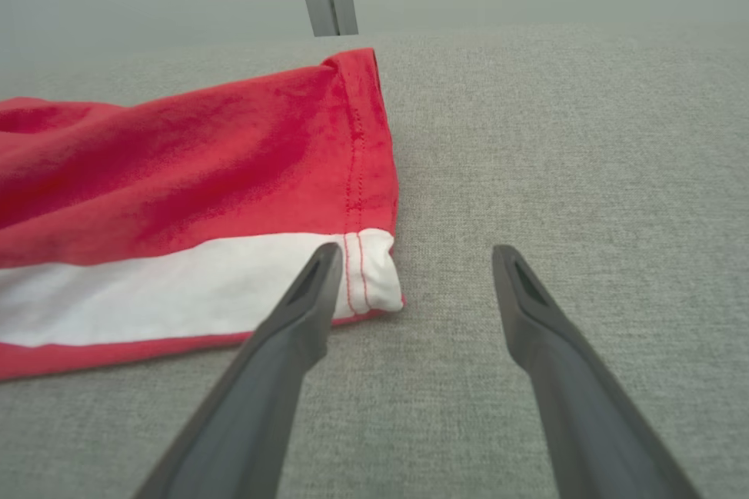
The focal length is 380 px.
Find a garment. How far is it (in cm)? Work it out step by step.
Location: (121, 226)
Endpoints: (127, 108), (164, 353)
Span in pixels = √((164 - 127)² + (353 - 108)²) = 248 px
Real span ≈ 9.2 cm
Distance = focal length · real span / span in pixels = 380 · 9.2 / 248 = 14.1 cm
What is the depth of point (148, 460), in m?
0.115
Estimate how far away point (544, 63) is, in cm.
26.5
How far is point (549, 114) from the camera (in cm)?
21.7
